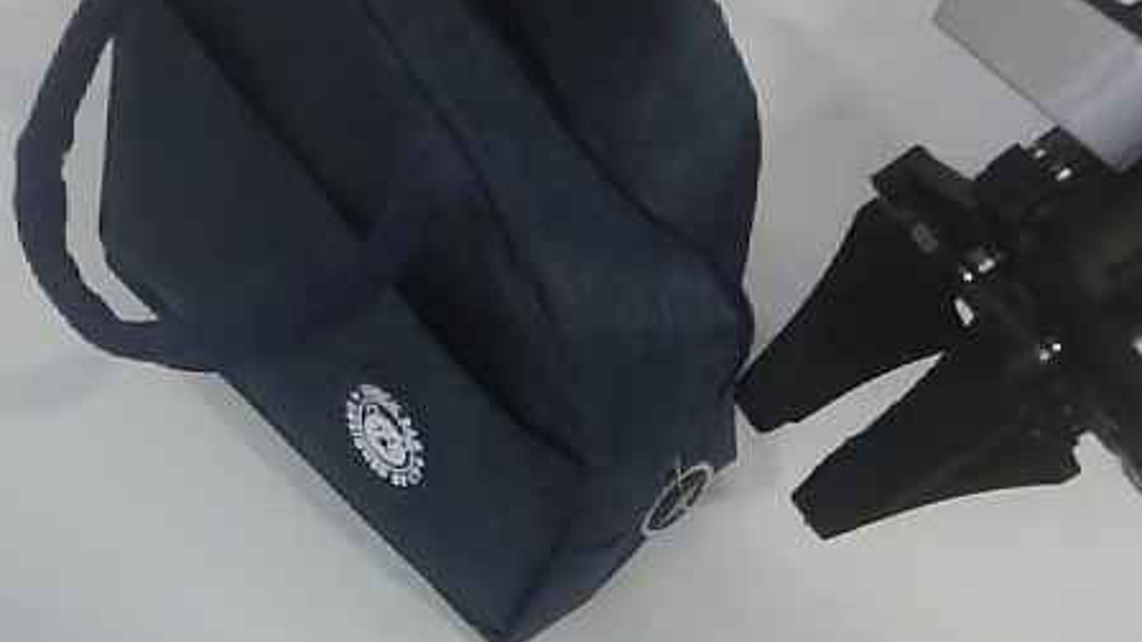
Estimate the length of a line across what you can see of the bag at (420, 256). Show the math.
Physical size ~ 18.0 cm
Opposite edges: (16, 194), (747, 306)
Size in pixels = sqrt((747 - 16)**2 + (306 - 194)**2) = 740 px
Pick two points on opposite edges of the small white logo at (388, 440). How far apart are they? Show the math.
Physical size ~ 3.2 cm
Opposite edges: (355, 391), (416, 482)
Size in pixels = sqrt((416 - 355)**2 + (482 - 391)**2) = 110 px
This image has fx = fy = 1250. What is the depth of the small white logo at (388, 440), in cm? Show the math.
Depth = focal length * physical size / size in pixels = 1250 * 3.2 / 110 = 36.4 cm
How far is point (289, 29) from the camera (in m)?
0.31
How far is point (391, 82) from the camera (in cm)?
28.8
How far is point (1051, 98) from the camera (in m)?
0.28
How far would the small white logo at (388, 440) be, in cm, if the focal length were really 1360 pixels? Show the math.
Depth = focal length * physical size / size in pixels = 1360 * 3.2 / 110 = 39.6 cm
